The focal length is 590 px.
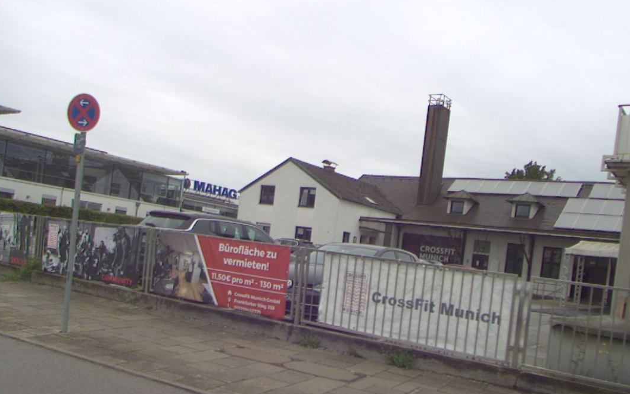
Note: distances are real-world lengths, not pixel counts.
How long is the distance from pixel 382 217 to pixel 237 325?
38.4 meters

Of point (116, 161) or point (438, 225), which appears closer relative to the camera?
point (438, 225)

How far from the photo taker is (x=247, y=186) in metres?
45.6

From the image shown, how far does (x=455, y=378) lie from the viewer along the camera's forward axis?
656cm

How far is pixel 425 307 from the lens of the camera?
6.93 m

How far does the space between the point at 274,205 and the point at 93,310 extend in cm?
3541

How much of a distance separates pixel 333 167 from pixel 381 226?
20.5 feet

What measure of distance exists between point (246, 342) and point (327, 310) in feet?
3.71

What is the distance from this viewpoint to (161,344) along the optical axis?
6773mm

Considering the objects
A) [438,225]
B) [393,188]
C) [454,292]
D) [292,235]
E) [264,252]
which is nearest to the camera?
[454,292]

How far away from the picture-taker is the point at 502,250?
143ft

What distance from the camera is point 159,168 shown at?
5722cm

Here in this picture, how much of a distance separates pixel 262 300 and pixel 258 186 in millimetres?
37406

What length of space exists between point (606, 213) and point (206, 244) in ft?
129

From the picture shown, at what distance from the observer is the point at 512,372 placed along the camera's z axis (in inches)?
246

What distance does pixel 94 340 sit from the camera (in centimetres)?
648

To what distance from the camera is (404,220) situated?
47630 mm

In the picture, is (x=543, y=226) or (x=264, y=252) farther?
(x=543, y=226)

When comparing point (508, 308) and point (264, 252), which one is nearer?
point (508, 308)

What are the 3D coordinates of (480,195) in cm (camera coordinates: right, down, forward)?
(1337, -4, 4831)

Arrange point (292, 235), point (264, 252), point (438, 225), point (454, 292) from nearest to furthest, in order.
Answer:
point (454, 292) < point (264, 252) < point (438, 225) < point (292, 235)

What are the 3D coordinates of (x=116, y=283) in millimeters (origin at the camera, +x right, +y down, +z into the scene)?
(-3299, 1375, 9541)

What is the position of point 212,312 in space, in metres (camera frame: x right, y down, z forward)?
(-1.48, 1.61, 8.33)
